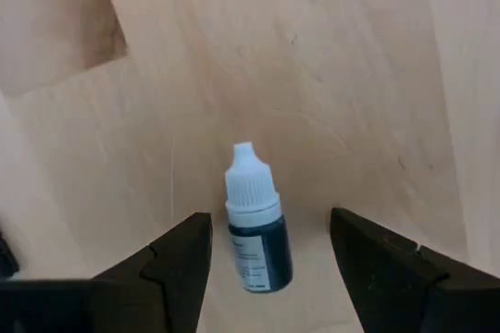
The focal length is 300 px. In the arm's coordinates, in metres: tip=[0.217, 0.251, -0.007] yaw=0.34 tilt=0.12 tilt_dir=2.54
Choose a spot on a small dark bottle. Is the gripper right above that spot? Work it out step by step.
Small dark bottle: pixel (257, 227)
Spot straight below the gripper: (272, 218)
Gap right in the image ~ -0.006 m
Gap up in the image ~ 0.002 m
Image right, in the arm's axes = (cos(yaw), sin(yaw)) = (cos(0.34), sin(0.34)) = (0.943, 0.333)
Image up, in the arm's axes = (-sin(yaw), cos(yaw)) = (-0.333, 0.943)
Move = gap right * image right + gap up * image up = -0.006 * (0.943, 0.333) + 0.002 * (-0.333, 0.943) = (-0.006, 0.000) m
Target = tip + move = (0.217, 0.251) + (-0.006, 0.000) = (0.211, 0.251) m
Length of the move = sqrt((-0.006)**2 + 0.000**2) = 0.006 m
Lined up (within 0.02 m)? 0.006 < 0.02, so yes
